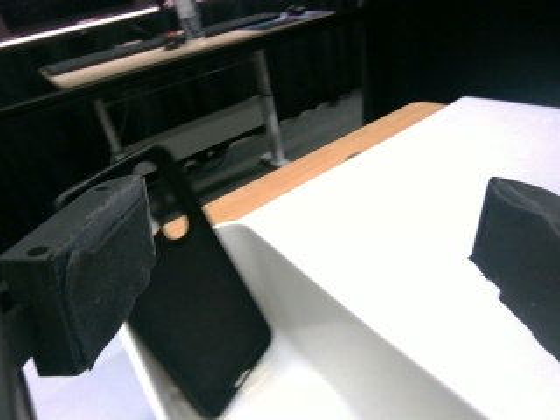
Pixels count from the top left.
### how far away is the case @ (196, 322) from the bin @ (336, 349)
Use cm.
8.9 cm

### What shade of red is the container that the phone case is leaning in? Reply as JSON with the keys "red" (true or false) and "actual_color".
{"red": false, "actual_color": "white"}

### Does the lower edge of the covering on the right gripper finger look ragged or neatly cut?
Ragged

### Which one is deeper in the image, the spot at pixel (513, 79) or the bin @ (336, 349)?
the spot at pixel (513, 79)

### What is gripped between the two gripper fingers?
Nothing; they are open

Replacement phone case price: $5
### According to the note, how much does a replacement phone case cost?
$5

